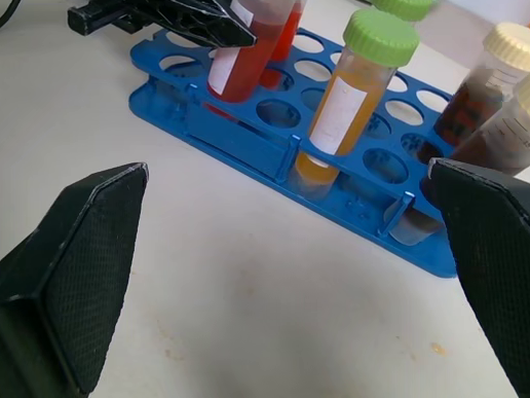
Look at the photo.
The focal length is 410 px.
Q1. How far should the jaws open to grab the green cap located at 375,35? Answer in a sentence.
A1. The breadth of the green cap located at 375,35 is about 32 mm.

